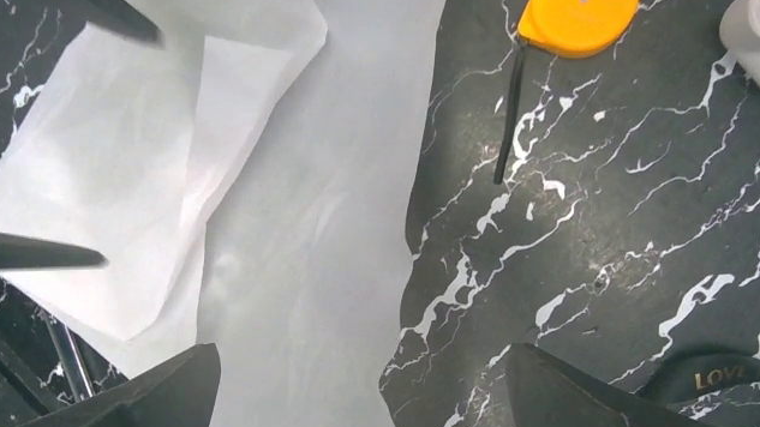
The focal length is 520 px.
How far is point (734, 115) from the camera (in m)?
0.292
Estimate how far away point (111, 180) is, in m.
0.398
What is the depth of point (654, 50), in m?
0.297
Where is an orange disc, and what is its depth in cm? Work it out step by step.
Pixel: (574, 23)
Edges: (519, 25), (628, 25)
Span in the image = 628 - 519 = 109 px
Actual span ≈ 5.8 cm
Depth = focal length · actual span / span in the image = 520 · 5.8 / 109 = 27.7 cm
